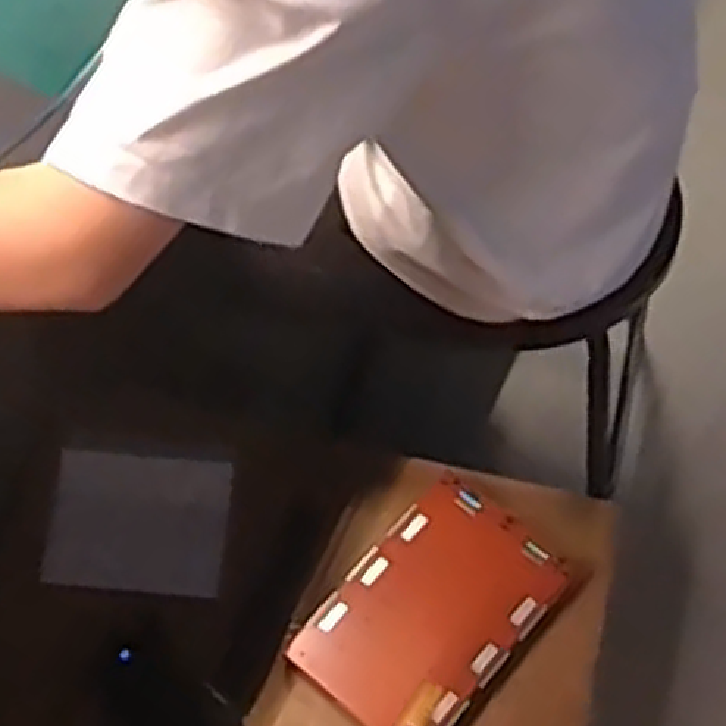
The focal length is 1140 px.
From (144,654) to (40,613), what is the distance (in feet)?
0.40

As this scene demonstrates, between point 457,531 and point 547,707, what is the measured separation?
18.7 cm

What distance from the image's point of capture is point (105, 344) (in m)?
1.39

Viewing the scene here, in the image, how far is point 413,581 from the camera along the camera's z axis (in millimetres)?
1082

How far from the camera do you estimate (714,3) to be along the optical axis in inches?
72.22

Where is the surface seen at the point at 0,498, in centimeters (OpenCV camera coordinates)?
(-42.9, 16.2, 135.1)

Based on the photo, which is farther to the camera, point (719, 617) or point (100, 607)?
point (719, 617)

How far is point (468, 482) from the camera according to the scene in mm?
1138

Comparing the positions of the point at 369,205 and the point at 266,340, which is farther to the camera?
the point at 266,340

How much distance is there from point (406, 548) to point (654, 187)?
0.44m

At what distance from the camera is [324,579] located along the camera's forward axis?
112.5 cm

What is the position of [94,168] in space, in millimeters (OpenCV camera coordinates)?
(-133, -96, 574)

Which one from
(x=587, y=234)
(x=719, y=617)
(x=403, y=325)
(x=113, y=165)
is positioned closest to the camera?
(x=113, y=165)

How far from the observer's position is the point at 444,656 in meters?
1.04

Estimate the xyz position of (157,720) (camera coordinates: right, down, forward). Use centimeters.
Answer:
(-18.7, 32.7, 102.5)

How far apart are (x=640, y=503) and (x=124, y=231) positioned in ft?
3.29

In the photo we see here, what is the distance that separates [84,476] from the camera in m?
1.15

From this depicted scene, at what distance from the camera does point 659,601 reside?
4.407 feet

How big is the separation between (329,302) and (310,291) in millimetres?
52

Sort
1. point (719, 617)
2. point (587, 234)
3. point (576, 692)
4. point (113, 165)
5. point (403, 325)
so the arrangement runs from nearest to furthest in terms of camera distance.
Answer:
point (113, 165) → point (587, 234) → point (576, 692) → point (403, 325) → point (719, 617)

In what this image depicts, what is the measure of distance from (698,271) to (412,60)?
102.6 centimetres

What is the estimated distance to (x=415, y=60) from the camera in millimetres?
639

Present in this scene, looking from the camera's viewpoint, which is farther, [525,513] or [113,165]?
[525,513]
